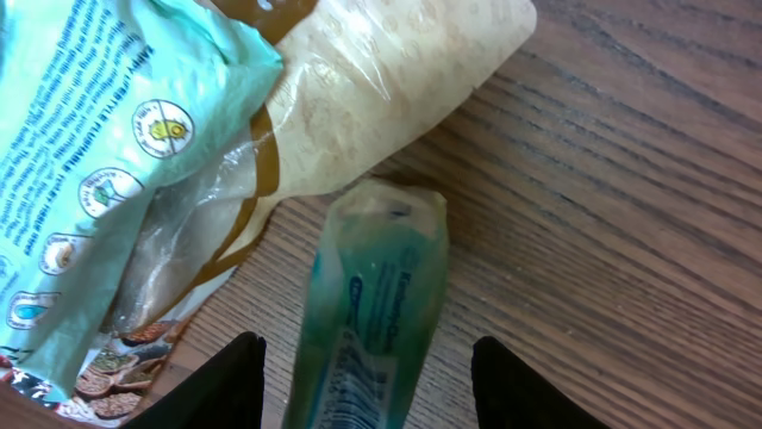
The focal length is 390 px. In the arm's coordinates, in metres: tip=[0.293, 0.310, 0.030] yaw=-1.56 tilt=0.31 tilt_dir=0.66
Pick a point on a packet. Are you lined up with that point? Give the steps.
Packet: at (379, 268)
Where the gripper would land: (376, 354)
Error right in the image ~ 0.004 m
Error up in the image ~ 0.027 m
Image right, in the arm's axes = (cos(yaw), sin(yaw)) = (cos(-1.56), sin(-1.56)) = (0.011, -1.000)
Image up, in the arm's axes = (-sin(yaw), cos(yaw)) = (1.000, 0.011)
Move = error right * image right + error up * image up = 0.004 * (0.011, -1.000) + 0.027 * (1.000, 0.011) = (0.027, -0.004) m
New position = tip + move = (0.293, 0.310) + (0.027, -0.004) = (0.320, 0.306) m
Length of the move = sqrt(0.027**2 + (-0.004)**2) = 0.027 m
Lined up (within 0.02 m)? 0.027 >= 0.02, so no
